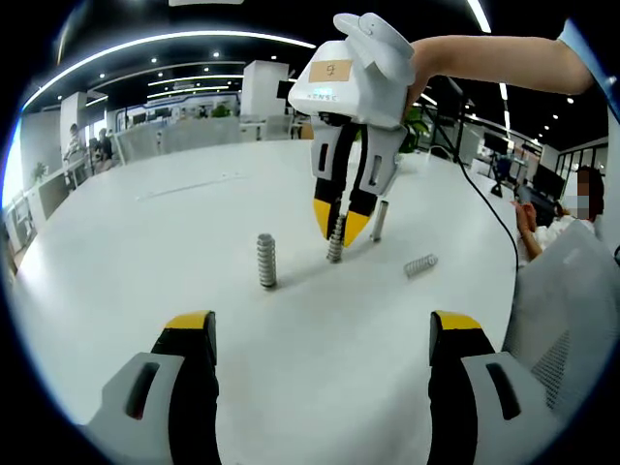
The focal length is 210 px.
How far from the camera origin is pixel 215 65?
387.5 centimetres

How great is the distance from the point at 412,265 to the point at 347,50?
229mm

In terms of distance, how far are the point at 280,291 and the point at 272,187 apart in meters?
0.291

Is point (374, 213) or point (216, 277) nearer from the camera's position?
point (216, 277)

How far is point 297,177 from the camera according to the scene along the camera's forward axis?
509mm

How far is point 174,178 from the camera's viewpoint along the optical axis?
46.5cm

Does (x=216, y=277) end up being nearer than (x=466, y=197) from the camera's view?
Yes

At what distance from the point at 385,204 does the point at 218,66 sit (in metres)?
6.449

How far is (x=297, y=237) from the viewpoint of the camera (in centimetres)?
27.9

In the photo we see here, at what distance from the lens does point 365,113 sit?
3.95 inches

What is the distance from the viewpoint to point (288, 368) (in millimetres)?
126

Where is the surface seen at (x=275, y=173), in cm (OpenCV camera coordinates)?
(-11.3, -14.1, 53.0)

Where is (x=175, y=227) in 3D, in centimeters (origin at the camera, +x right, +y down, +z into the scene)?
(-22.6, 0.1, 27.0)

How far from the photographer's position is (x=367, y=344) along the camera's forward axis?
0.489ft

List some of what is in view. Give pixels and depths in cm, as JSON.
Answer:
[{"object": "spring", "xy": [335, 244], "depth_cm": 22.8}]

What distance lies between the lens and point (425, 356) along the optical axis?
134mm

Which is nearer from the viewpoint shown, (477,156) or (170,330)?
(170,330)

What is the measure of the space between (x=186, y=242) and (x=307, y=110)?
0.773 ft
